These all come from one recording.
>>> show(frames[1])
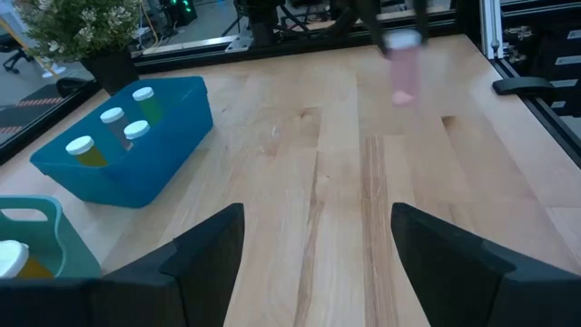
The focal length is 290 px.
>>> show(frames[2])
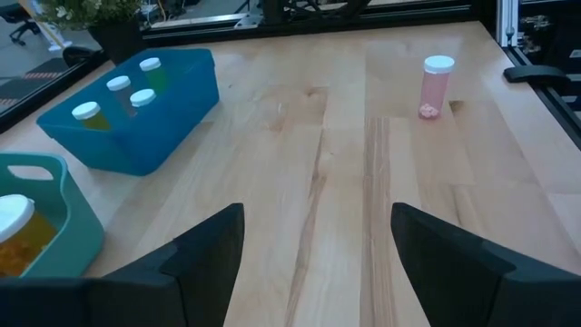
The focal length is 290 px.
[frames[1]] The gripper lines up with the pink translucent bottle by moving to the right.
